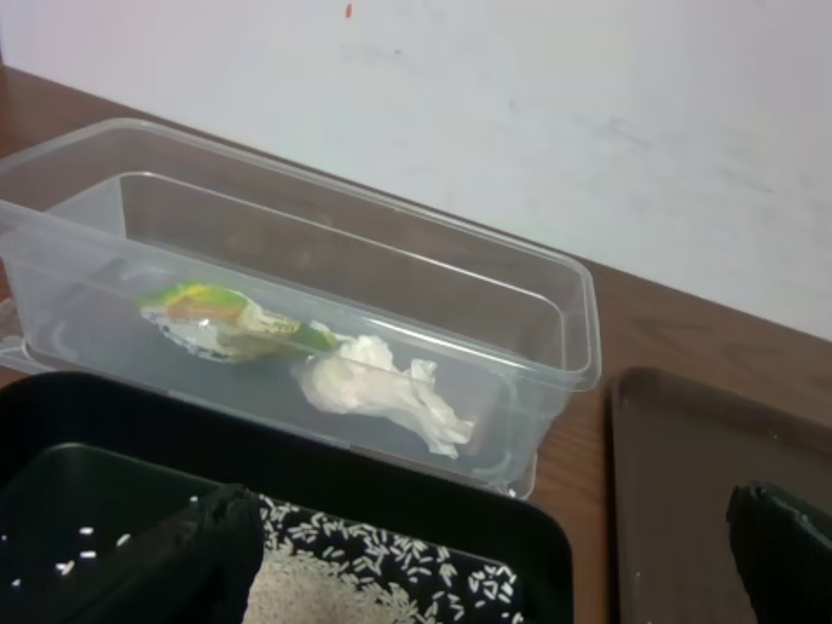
[request] Determine the axial distance between the fingertips and the white tissue.
[reply] 18.8 centimeters in the pointing direction.
[request] Checking alignment with the black tray at [91, 453]: does the arm go left or right?
[reply] From what I can see, left.
[request] What's the camera depth reading for the black tray at [91, 453]?
[reply] 27.3 centimeters or so.
[request] Estimate how far the white tissue sits to the left or right of the gripper tips.
[reply] Around 7.6 centimeters left.
